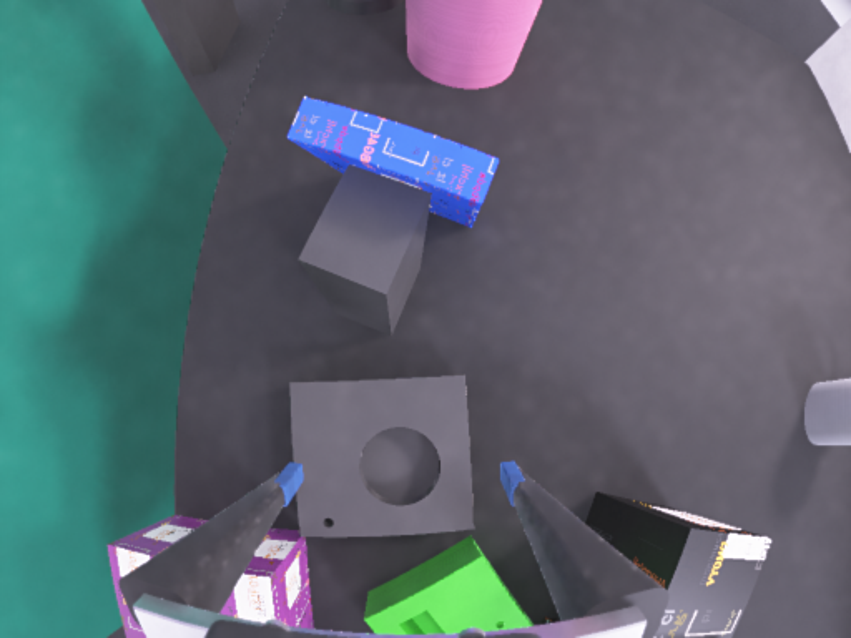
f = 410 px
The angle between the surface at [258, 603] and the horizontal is 0 degrees.
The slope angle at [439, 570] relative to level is 89 degrees.
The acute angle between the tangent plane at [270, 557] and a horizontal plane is 90 degrees.
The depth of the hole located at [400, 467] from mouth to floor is 1.3 centimetres.
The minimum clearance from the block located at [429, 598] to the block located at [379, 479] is 1.3 centimetres.
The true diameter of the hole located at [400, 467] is 4.8 centimetres.
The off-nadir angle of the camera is 12 degrees.
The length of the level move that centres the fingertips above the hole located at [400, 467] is 1.0 centimetres.
